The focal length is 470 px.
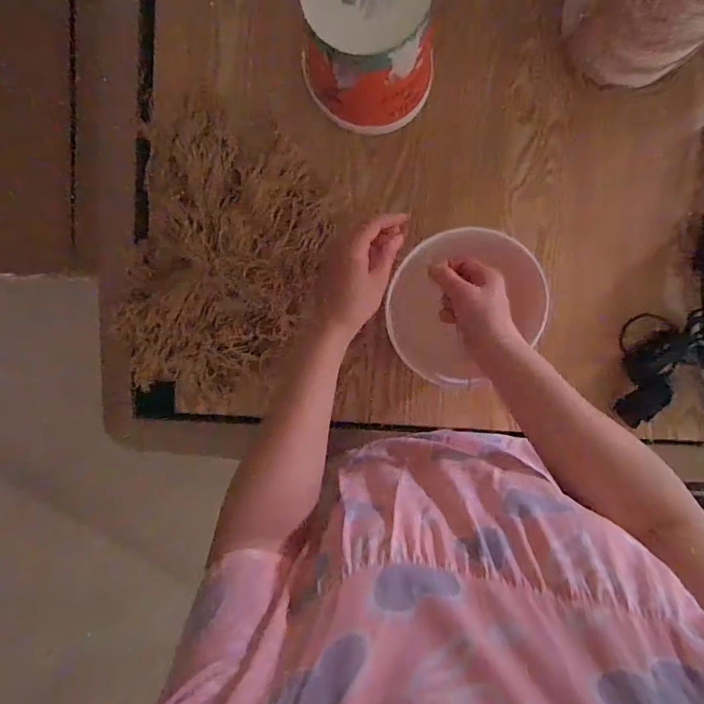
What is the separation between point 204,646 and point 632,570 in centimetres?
27.1

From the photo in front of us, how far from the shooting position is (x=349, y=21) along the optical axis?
468 millimetres

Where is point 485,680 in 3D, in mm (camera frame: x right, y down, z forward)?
(67, 166, 239)

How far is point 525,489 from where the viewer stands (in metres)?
0.37

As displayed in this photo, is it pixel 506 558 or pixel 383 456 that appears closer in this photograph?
pixel 506 558

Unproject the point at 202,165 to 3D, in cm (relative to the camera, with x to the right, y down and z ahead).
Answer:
(-18.3, -22.9, 58.0)

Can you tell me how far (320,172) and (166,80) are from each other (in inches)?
8.95

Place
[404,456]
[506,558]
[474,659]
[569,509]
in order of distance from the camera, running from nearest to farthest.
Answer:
[474,659]
[506,558]
[569,509]
[404,456]

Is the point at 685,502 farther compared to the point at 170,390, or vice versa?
the point at 170,390

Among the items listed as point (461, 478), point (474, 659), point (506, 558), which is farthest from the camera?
point (461, 478)

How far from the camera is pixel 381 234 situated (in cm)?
43.8

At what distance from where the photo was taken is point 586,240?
0.63 m

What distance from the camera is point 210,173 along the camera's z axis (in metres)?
0.58

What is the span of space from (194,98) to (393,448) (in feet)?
1.64

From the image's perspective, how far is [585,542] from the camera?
0.31m

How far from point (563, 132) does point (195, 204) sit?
0.48m

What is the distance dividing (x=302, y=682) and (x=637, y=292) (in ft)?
1.98

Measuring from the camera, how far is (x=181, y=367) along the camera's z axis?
606 mm

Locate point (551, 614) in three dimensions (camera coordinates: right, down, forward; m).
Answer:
(0.113, 0.149, 0.268)

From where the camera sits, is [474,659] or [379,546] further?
[379,546]

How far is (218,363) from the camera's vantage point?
60.8 cm

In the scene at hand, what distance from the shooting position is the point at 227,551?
395mm

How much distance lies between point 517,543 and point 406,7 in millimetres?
501
